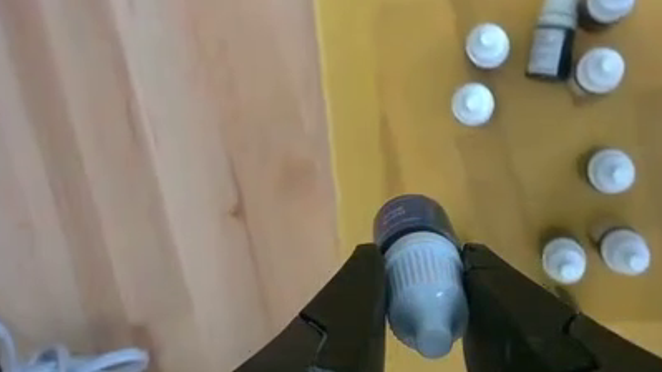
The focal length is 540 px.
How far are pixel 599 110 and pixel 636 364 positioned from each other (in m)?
0.21

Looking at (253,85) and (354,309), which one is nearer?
(354,309)

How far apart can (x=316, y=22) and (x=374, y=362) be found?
23.4 centimetres

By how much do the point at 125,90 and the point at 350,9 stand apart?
13.5cm

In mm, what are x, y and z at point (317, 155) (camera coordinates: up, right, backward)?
(16, -6, -282)

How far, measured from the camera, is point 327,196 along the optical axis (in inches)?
11.15

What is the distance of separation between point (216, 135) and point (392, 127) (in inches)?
3.78

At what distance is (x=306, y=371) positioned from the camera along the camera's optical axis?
61mm

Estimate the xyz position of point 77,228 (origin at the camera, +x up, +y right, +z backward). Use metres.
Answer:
(-0.024, -0.146, -0.327)

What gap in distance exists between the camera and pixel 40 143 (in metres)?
0.33

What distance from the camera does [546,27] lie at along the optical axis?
0.745 ft

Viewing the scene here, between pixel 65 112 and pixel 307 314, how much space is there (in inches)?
11.53

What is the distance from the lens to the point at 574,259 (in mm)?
214

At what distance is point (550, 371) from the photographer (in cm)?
6.2

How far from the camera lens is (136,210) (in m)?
0.32

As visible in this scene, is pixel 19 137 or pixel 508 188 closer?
pixel 508 188

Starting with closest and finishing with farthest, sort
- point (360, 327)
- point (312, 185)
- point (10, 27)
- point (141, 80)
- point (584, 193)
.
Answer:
point (360, 327) → point (584, 193) → point (312, 185) → point (141, 80) → point (10, 27)

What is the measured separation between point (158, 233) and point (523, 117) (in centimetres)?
20.7

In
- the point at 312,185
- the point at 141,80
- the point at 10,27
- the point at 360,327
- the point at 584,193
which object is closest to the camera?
the point at 360,327

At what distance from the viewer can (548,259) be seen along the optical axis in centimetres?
22.1

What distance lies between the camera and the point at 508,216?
0.26 metres

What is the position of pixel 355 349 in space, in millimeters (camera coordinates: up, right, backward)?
(-20, 3, -66)

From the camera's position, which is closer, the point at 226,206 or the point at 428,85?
the point at 428,85
